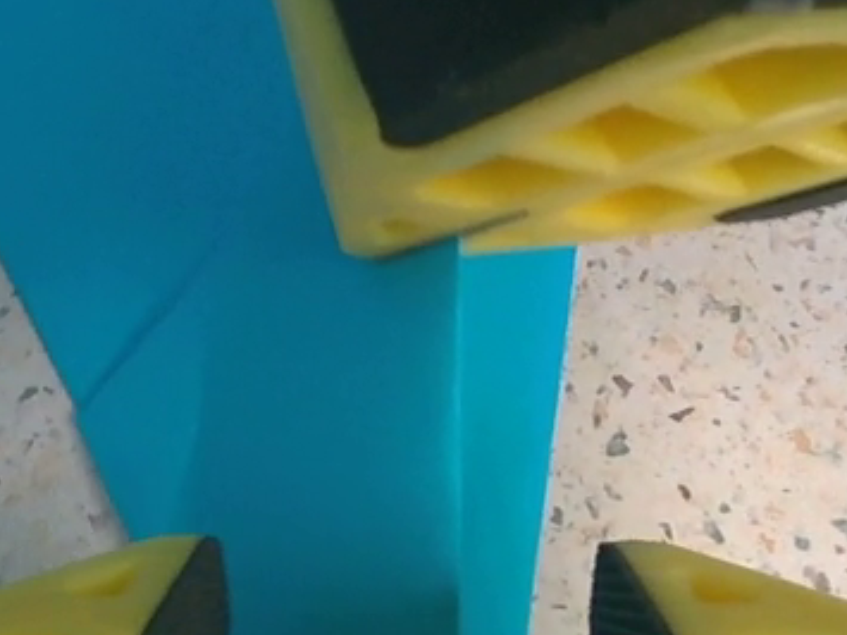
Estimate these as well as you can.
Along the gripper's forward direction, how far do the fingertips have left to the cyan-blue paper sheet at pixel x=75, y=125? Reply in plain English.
Along where the gripper points, the separation between its tips and the cyan-blue paper sheet at pixel x=75, y=125 is 74 mm.
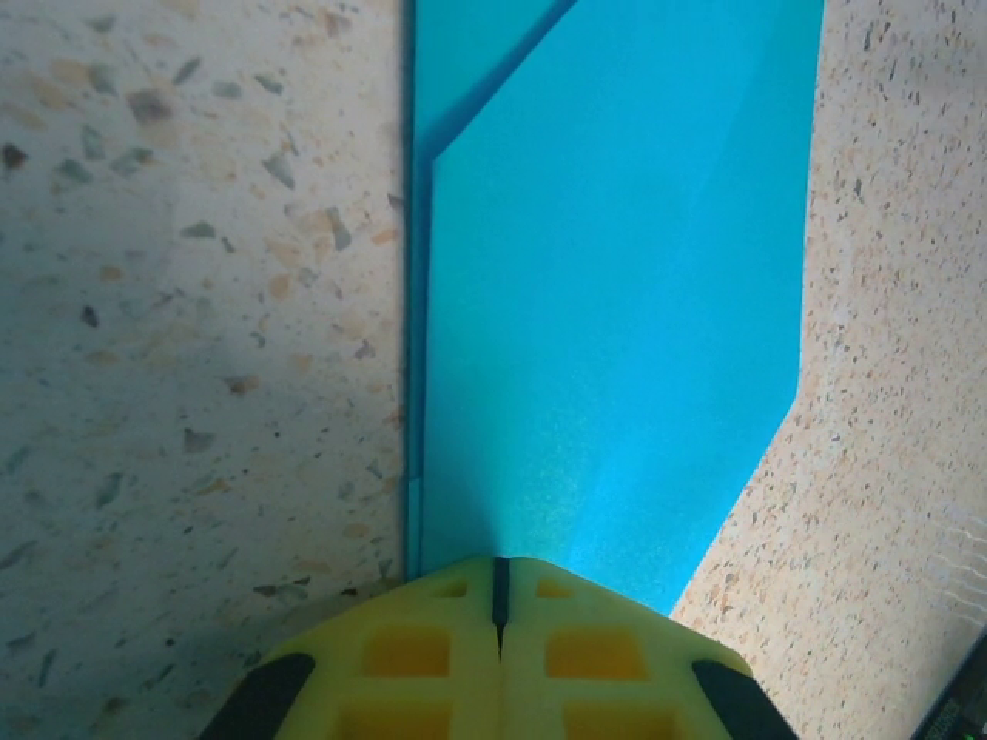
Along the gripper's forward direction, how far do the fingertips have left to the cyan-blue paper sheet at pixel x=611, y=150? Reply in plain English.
Along where the gripper points, the separation between its tips and the cyan-blue paper sheet at pixel x=611, y=150 is 28 mm.
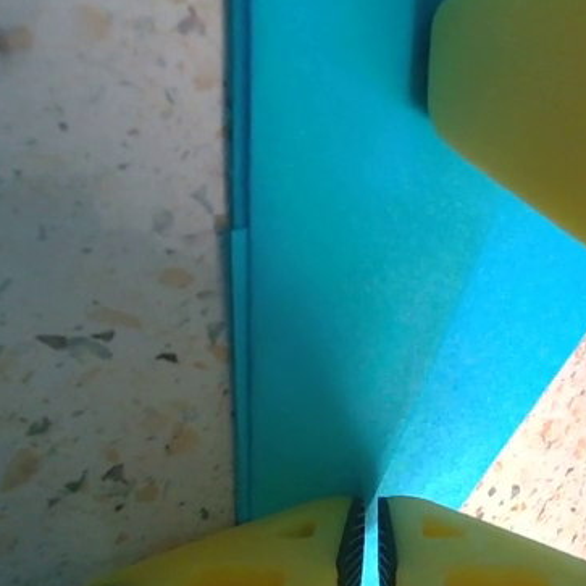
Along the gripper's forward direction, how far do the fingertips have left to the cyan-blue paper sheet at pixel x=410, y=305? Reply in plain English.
Along where the gripper points, the separation between its tips and the cyan-blue paper sheet at pixel x=410, y=305 is 6 mm.
